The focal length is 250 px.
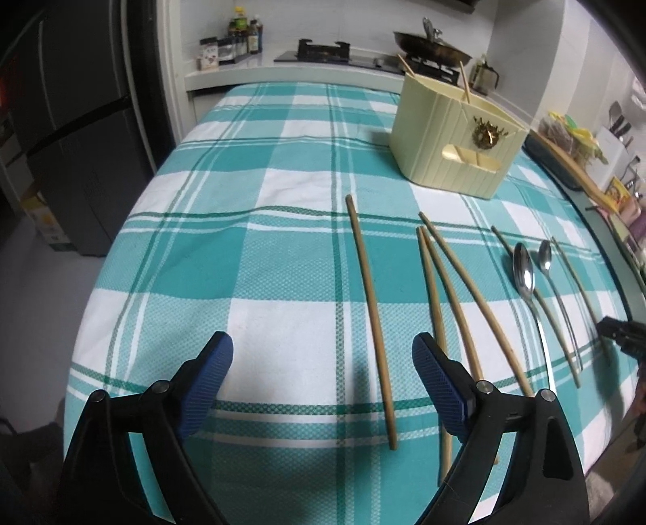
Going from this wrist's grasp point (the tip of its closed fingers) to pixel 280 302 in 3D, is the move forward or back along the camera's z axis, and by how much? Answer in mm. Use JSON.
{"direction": "forward", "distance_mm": 50}

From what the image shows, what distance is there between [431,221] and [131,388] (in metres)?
0.316

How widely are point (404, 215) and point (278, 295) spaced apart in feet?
0.513

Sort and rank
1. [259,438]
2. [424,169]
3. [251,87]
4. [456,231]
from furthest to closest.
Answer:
[251,87]
[424,169]
[456,231]
[259,438]

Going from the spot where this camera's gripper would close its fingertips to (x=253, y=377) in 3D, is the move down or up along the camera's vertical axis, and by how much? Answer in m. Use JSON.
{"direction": "down", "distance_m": 0.037}

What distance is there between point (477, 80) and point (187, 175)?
135.3 cm

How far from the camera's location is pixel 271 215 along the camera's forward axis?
0.758 ft

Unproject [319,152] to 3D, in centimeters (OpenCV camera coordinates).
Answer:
(-0.2, -15.5, 31.0)

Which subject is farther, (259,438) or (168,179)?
(168,179)

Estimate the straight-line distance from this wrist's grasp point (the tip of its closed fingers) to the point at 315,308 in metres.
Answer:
0.050

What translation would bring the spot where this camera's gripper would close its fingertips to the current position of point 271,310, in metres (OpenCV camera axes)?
(-0.036, -0.004, 0.046)

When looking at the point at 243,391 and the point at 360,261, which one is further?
the point at 360,261

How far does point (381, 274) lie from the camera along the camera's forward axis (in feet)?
0.666

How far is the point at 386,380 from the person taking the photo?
0.497 ft

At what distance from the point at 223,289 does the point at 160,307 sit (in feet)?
0.182

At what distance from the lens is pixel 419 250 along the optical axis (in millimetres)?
223

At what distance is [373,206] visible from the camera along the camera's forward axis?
0.253m

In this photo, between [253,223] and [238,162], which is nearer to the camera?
[253,223]

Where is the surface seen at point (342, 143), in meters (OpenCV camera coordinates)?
(0.031, -0.181, 0.332)

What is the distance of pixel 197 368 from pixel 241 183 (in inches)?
8.87

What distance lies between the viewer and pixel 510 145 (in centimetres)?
21.7

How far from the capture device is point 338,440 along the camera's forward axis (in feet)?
0.414

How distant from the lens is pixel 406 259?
0.704 feet

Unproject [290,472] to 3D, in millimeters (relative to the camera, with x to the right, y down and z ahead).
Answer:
(-18, 123, 111)

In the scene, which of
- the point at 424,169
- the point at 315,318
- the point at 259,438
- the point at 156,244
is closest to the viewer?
the point at 259,438

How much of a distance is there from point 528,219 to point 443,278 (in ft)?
0.830

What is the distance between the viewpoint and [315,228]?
0.741ft
